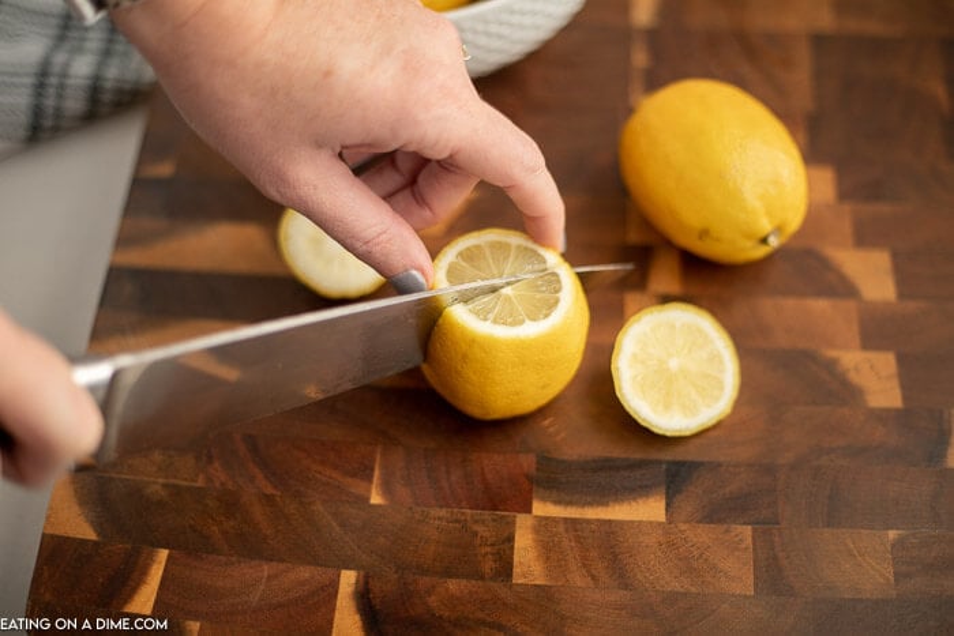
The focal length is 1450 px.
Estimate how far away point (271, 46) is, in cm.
50.8
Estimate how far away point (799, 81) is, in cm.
66.7
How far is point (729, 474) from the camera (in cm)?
57.8
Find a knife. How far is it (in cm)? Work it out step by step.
Location: (269, 365)
Edge pixels: (105, 410), (628, 263)
Size in the image = √((628 - 105)² + (410 - 263)²) = 543 px
Physical size ≈ 19.5 cm
Distance from the camera = focal length × physical size / size in the image = 1450 × 19.5 / 543 = 52.1 cm
